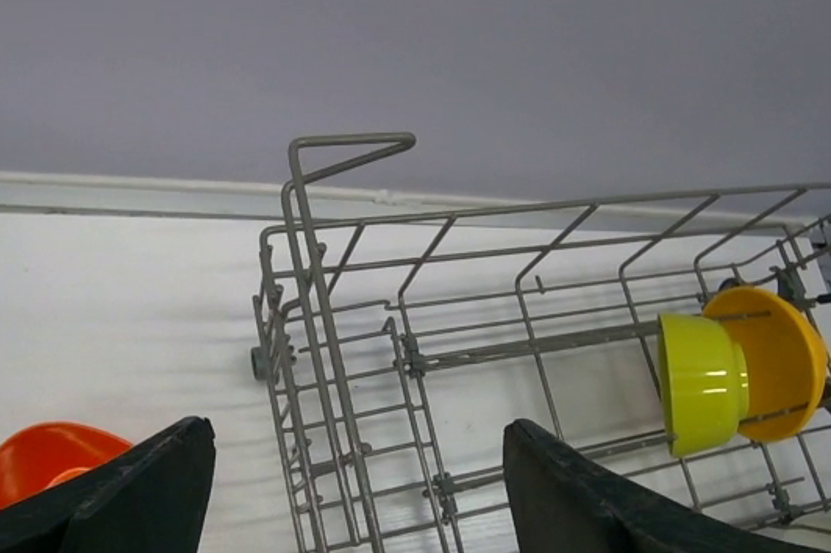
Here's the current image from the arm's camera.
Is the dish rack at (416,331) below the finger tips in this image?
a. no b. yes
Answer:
a. no
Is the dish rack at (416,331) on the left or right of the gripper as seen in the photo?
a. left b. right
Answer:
b. right
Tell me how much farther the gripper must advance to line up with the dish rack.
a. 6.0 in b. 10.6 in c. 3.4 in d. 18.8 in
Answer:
b. 10.6 in
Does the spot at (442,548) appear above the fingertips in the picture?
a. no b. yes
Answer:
a. no
